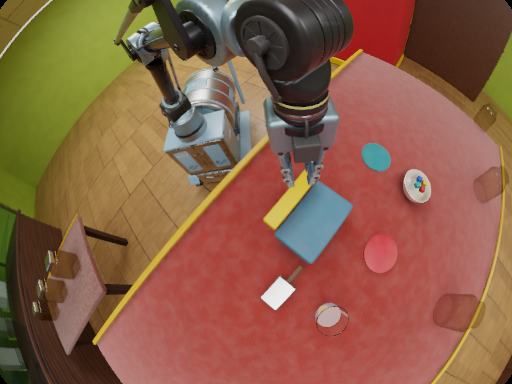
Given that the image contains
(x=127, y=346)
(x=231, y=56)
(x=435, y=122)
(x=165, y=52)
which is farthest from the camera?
(x=435, y=122)

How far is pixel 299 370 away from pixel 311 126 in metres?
0.64

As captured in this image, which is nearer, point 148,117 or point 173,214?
point 173,214

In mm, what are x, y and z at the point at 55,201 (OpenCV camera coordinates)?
(-4030, 191, 2270)

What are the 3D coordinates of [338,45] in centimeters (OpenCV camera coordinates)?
(6.4, -11.4, 10.6)

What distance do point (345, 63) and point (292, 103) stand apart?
39.65 inches

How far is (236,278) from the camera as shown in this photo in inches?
20.99

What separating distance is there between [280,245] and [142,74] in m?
4.56

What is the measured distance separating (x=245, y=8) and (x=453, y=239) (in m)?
0.85

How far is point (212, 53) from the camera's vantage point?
0.16 meters

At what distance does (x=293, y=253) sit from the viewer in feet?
1.74

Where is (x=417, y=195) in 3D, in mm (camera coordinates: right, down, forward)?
(565, 12, 495)

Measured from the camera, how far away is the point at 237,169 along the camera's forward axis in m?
0.66

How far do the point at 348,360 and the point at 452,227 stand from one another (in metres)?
0.59

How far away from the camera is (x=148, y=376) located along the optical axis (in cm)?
41.2

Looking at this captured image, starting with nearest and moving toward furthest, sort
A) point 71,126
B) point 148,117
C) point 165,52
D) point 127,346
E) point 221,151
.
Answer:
point 165,52 → point 127,346 → point 221,151 → point 148,117 → point 71,126

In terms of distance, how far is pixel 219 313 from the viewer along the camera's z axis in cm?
49.7

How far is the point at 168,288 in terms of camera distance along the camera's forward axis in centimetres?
55.5

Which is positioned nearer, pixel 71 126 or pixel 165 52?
pixel 165 52

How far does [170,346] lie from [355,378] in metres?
0.63

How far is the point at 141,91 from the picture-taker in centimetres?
270.7

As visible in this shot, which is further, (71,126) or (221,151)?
(71,126)

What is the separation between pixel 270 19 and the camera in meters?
0.09
